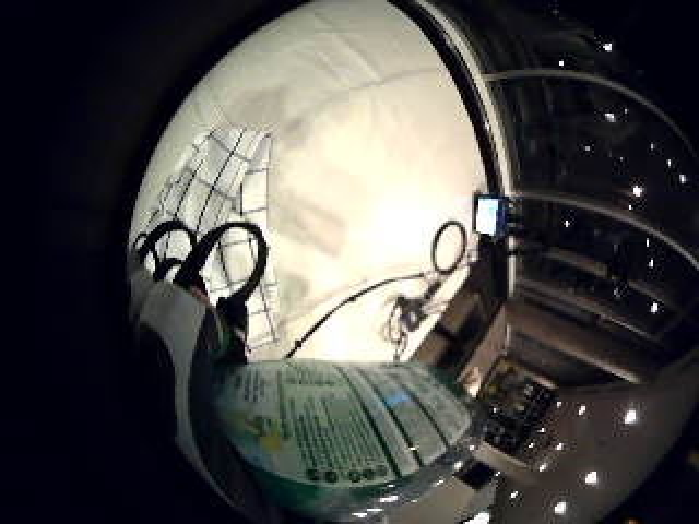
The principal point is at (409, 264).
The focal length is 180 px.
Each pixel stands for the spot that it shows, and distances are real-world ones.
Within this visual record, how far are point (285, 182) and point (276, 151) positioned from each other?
0.05 meters

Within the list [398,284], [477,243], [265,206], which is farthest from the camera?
[477,243]

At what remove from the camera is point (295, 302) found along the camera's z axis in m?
0.25

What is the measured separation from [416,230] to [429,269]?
0.11 m

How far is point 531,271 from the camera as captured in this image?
805 mm

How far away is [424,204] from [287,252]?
0.889ft

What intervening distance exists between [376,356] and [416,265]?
0.810 feet

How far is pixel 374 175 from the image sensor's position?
27.0 centimetres

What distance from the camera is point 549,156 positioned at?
0.43m

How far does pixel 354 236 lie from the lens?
0.28 metres

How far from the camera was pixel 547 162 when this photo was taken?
448mm

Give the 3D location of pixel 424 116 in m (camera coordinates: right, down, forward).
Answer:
(0.031, -0.304, 0.285)

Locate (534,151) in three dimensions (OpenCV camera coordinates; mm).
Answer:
(453, -410, 460)

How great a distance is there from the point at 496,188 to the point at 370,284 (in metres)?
0.53

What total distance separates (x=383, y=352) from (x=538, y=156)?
0.82m

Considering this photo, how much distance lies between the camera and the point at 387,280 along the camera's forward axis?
349mm

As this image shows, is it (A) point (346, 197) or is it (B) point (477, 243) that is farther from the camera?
(B) point (477, 243)

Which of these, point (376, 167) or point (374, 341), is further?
point (374, 341)

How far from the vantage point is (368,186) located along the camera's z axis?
0.884ft

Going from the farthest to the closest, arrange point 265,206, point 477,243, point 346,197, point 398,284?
point 477,243 > point 398,284 > point 346,197 > point 265,206

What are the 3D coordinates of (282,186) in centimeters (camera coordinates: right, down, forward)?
(-17.2, -10.5, 18.7)

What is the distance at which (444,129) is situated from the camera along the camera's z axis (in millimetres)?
326

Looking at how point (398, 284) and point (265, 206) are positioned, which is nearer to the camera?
point (265, 206)
